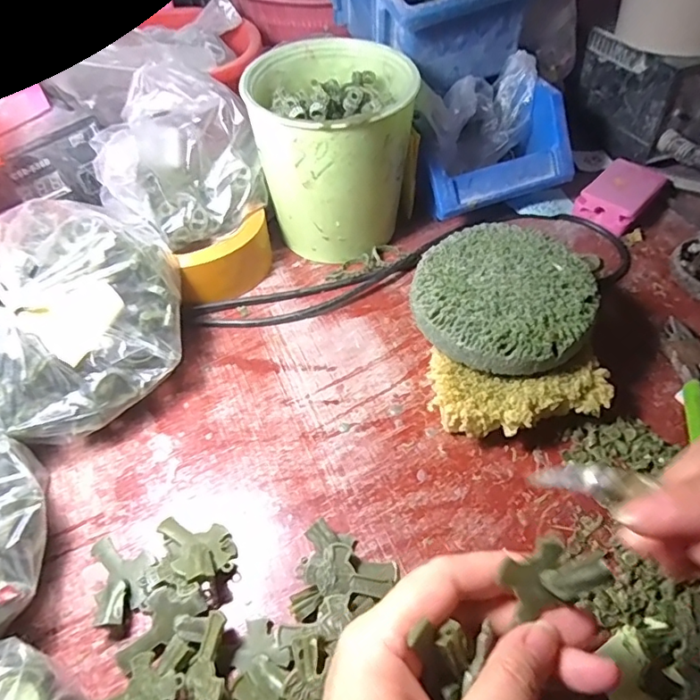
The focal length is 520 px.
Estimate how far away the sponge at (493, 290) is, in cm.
30.9
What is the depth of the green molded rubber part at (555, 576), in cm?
19.9
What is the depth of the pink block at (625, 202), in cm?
42.9
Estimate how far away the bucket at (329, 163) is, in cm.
38.7
